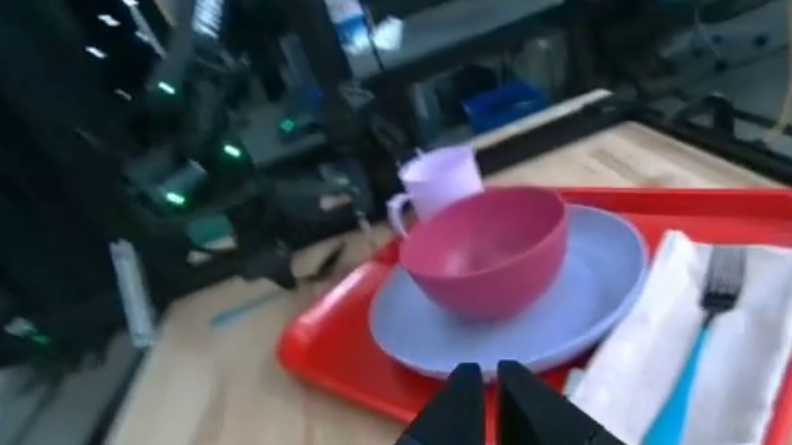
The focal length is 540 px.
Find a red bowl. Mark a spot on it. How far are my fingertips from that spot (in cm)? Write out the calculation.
Where the fingertips would meet: at (487, 382), depth ≈ 10.9 cm
Red bowl: at (484, 252), depth ≈ 53.5 cm
Forward = object depth - fingertip depth = 53.5 - 10.9 = 42.6 cm
Right of the fingertips ≈ 3.8 cm
Down from the fingertips ≈ -5.5 cm
Total distance = √(forward² + right² + down²) = √(42.6² + 3.8² + (-5.5)²) = 43.1 cm
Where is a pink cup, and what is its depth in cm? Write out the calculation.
Pixel: (440, 173)
Edges: (387, 209), (473, 159)
Span in pixels = √((473 - 387)² + (209 - 159)²) = 99 px
Real span ≈ 11.1 cm
Depth = focal length · real span / span in pixels = 540 · 11.1 / 99 = 60.5 cm
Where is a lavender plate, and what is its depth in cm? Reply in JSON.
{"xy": [428, 340], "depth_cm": 49.0}
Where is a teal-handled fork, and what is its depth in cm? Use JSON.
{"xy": [727, 264], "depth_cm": 43.4}
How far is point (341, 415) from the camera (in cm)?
46.4
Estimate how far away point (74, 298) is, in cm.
79.4
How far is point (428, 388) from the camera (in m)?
0.454
